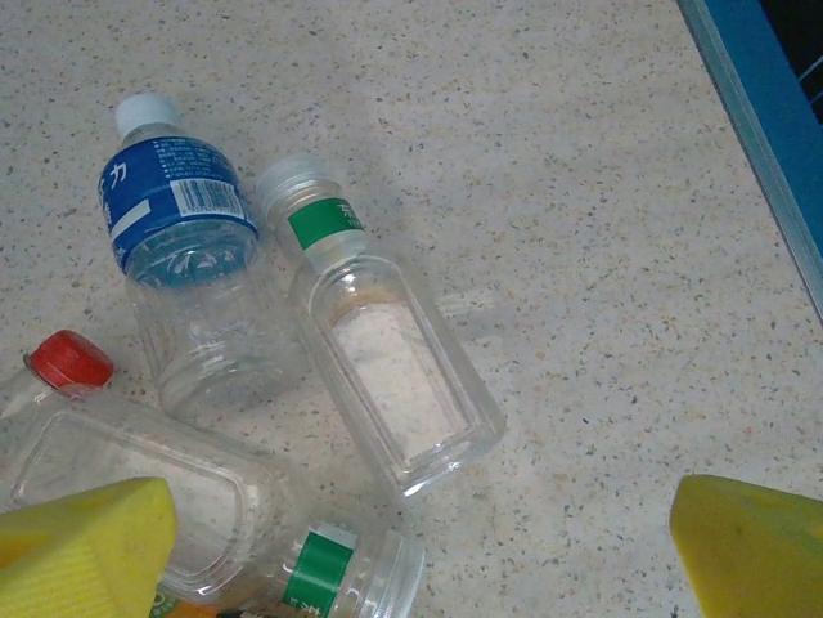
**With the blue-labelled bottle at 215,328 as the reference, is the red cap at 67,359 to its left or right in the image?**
left

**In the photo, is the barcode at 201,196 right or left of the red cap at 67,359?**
right

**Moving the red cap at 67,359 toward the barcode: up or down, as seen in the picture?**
up

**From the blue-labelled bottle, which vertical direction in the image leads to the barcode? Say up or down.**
up

